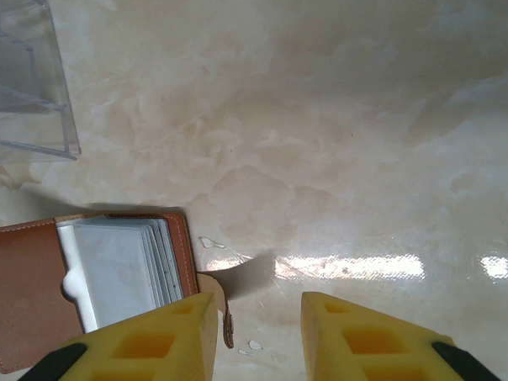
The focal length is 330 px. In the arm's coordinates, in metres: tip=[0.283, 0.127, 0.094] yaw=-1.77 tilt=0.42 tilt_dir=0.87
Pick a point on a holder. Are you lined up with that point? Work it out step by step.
Holder: at (31, 288)
Spot straight below the gripper: (319, 212)
Gap right in the picture ~ -0.188 m
Gap up in the picture ~ -0.069 m
Picture right, in the arm's axes = (cos(yaw), sin(yaw)) = (cos(-1.77), sin(-1.77)) = (-0.198, -0.980)
Picture up, in the arm's axes = (-sin(yaw), cos(yaw)) = (0.980, -0.198)
Move = gap right * picture right + gap up * picture up = -0.188 * (-0.198, -0.980) + (-0.069) * (0.980, -0.198) = (-0.030, 0.198) m
New position = tip + move = (0.283, 0.127) + (-0.030, 0.198) = (0.253, 0.325) m
Distance to move = sqrt((-0.030)**2 + 0.198**2) = 0.200 m
Lined up (within 0.02 m)? 0.200 >= 0.02, so no
